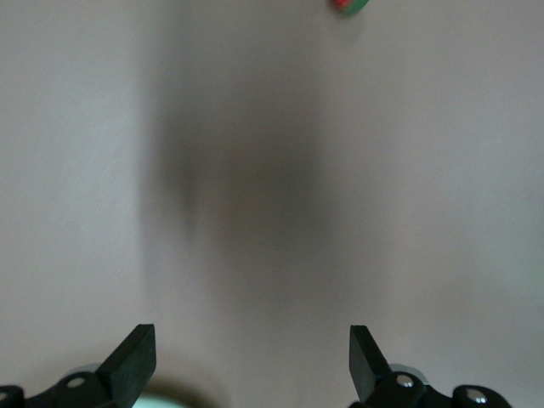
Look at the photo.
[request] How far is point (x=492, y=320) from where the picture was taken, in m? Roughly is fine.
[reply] 0.37 m
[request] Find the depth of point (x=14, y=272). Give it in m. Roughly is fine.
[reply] 0.23 m
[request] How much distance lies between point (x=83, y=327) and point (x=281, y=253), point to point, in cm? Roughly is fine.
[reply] 16 cm
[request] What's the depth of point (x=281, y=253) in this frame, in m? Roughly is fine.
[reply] 0.28 m
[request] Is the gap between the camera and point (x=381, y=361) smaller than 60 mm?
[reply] nope
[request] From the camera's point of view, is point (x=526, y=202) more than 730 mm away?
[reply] nope
